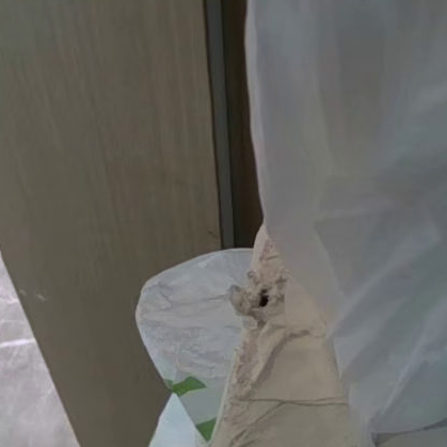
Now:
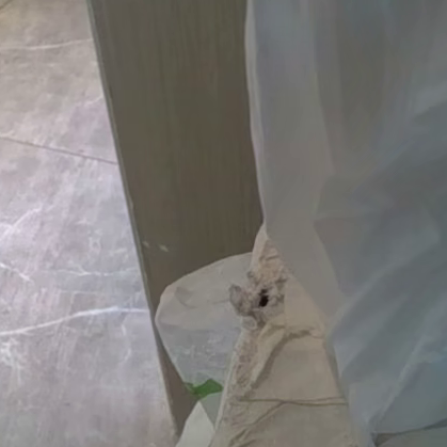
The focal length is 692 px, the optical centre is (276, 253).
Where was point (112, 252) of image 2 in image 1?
hidden
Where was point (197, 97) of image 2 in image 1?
[42, 145]
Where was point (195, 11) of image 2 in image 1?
[23, 55]
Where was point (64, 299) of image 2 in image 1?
out of view
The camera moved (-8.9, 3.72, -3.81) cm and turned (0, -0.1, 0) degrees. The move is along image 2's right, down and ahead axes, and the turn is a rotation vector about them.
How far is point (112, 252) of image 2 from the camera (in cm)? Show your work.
Match in image 1: hidden, so can't triangulate
Depth ≈ 105.3 cm
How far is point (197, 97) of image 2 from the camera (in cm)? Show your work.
Match in image 1: (42, 145)
Lens distortion: small
With the camera's turn undone = (42, 145) rotated by (0, 0.1, 0) degrees = (43, 145)
Disparity in x = 43 - 197 = -154 px
Pixels from centre = 43 - 276 = -233 px
Depth = (focal length * move right - pixels from centre * move ahead) / disparity = (692 * (-8.9) - (-233) * (-3.81)) / (-154) = (-6158.8 - 887.73) / (-154) = -7046.53 / (-154) = 45.8 cm
